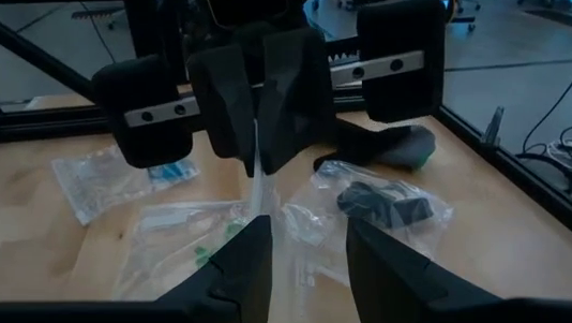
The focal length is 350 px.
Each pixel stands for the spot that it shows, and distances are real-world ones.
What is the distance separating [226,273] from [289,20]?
0.567 ft

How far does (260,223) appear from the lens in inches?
3.84

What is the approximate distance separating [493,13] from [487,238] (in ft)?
16.07

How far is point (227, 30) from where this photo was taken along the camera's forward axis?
0.20 meters

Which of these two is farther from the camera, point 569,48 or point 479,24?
point 479,24

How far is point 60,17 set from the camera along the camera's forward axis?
393.4cm

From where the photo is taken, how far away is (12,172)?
1.480ft

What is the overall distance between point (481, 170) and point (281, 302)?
0.34 m

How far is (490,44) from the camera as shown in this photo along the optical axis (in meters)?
3.40

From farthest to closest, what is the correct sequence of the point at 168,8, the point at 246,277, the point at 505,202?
the point at 168,8 > the point at 505,202 > the point at 246,277

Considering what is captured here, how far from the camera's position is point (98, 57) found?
2894mm

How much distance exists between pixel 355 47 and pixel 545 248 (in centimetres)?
31.9

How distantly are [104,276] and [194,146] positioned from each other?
9.32 inches

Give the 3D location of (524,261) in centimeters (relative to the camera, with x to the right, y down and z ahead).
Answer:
(23.2, 9.8, 34.5)

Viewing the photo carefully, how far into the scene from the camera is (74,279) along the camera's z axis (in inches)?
12.27

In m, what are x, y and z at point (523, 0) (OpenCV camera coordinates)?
(3.088, -2.095, 4.712)

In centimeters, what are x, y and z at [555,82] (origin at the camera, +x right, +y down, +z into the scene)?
(197.0, -57.9, 263.9)

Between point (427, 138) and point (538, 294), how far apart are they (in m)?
0.21

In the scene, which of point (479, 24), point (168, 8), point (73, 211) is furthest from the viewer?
point (479, 24)

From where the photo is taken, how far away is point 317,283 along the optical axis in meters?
0.32

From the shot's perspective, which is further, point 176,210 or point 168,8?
point 168,8

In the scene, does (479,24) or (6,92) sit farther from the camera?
(479,24)

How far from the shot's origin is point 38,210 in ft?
1.28
